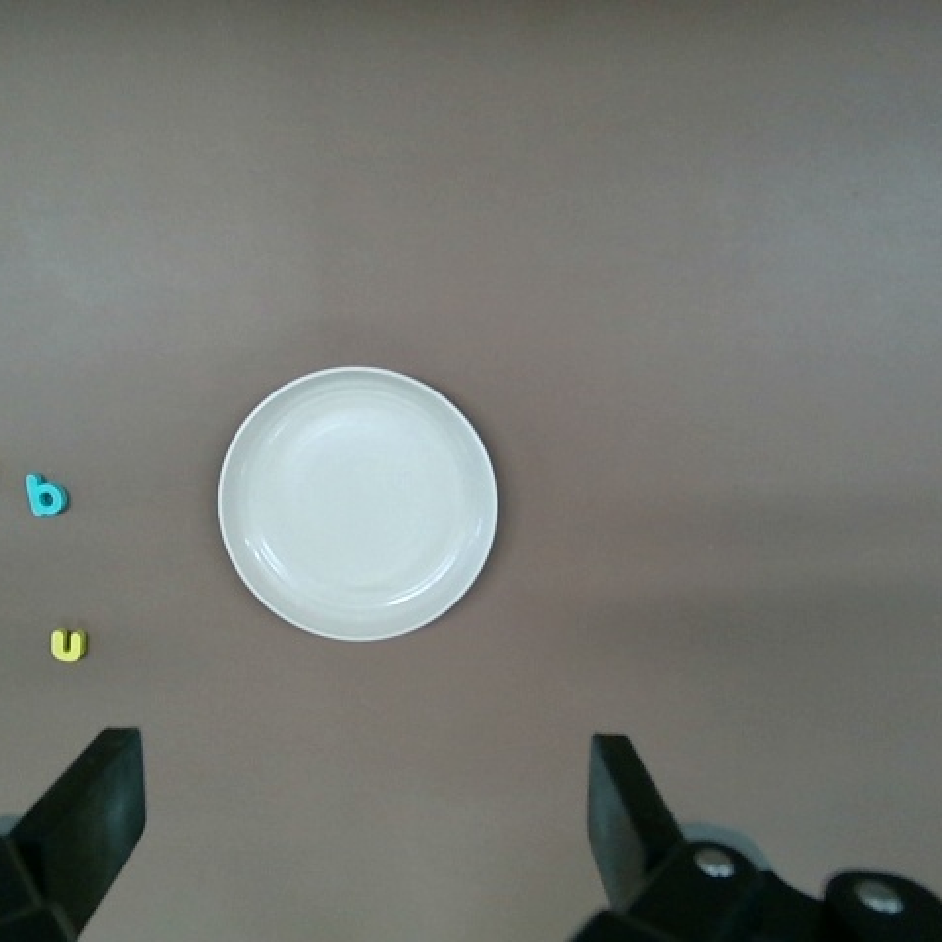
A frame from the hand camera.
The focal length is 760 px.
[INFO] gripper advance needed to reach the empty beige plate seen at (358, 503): 39.7 centimeters
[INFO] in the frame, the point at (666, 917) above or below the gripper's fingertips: below
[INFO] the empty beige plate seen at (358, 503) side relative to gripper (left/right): left
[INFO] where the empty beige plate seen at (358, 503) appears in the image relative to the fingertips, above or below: above
